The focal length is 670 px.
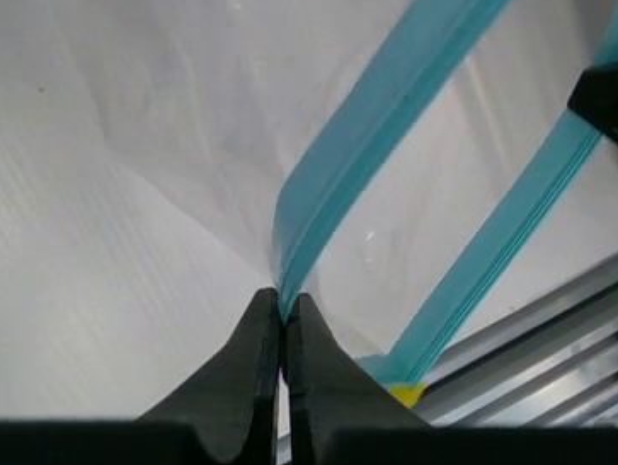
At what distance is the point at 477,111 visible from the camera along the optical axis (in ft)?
1.11

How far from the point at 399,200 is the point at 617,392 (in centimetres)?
21.7

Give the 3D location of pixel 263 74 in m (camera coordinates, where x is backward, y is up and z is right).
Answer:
(-0.299, 0.072, -0.021)

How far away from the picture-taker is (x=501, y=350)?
1.308 feet

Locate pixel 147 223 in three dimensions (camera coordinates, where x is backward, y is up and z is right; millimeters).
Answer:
(-305, 4, -75)

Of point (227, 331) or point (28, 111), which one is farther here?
point (227, 331)

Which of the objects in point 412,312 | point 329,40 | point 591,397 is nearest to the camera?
point 329,40

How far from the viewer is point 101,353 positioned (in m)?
0.32

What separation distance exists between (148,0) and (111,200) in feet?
0.29

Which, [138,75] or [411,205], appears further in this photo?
[411,205]

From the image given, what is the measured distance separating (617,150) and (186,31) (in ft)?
0.81

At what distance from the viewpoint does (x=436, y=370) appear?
15.62 inches

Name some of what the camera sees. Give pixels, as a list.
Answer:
- blue zipper (434, 29)

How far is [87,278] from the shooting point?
30.4 cm

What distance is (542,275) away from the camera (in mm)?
386

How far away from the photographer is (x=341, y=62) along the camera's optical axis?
12.15 inches

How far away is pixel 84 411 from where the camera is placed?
32.5cm

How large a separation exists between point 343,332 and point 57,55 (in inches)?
7.73
